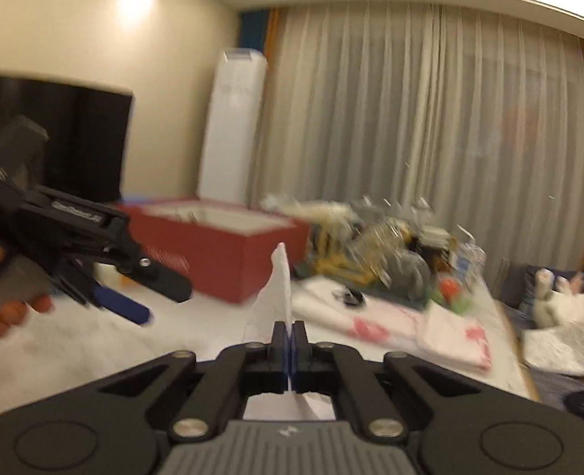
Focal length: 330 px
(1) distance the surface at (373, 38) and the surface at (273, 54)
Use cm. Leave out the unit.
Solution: 83
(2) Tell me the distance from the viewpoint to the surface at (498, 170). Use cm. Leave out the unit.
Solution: 188
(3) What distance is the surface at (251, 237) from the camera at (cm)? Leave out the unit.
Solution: 44
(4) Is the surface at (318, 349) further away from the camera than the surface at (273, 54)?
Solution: nope
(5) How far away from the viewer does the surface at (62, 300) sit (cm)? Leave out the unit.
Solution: 36
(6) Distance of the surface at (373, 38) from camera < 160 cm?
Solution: nope
